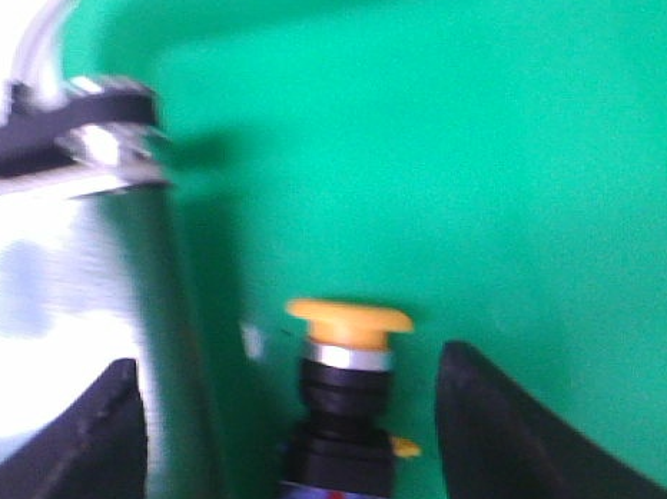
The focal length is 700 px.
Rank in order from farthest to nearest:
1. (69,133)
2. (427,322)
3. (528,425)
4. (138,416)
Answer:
(427,322) > (69,133) > (138,416) > (528,425)

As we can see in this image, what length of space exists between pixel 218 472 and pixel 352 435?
44mm

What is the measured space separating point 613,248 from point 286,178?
0.11 metres

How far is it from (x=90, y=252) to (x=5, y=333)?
0.03 m

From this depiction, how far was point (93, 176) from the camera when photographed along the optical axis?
174mm

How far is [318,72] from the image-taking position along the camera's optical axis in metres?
0.24

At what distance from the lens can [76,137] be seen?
0.17 metres

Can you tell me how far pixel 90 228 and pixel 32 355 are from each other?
0.03 m

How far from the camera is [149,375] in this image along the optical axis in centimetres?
17.6

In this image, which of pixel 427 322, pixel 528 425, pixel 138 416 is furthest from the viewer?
pixel 427 322

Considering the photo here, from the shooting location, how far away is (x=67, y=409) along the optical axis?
0.09 metres

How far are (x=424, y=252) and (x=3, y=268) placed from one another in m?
0.13

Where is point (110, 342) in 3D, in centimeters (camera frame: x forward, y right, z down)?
(17.3, -5.5, 2.3)

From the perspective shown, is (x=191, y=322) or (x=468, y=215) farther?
(x=468, y=215)

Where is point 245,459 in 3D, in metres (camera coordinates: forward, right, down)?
(0.231, -0.029, 0.068)

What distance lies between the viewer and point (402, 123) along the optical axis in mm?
242

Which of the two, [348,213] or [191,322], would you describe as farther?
[348,213]

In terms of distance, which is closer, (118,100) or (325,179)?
(118,100)

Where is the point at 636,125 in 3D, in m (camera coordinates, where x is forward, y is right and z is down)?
(0.244, 0.102, -0.042)

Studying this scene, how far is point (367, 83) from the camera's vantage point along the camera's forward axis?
243 mm

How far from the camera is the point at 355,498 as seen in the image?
0.21m

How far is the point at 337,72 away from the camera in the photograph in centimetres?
24.3

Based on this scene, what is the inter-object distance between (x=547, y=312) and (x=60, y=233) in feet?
0.51
